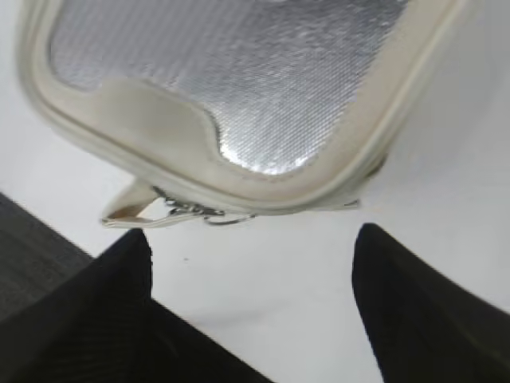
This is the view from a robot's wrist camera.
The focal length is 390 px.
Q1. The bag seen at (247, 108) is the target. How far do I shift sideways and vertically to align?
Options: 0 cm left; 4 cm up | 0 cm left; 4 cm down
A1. 0 cm left; 4 cm up

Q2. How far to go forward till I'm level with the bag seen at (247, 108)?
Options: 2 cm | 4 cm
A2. 4 cm

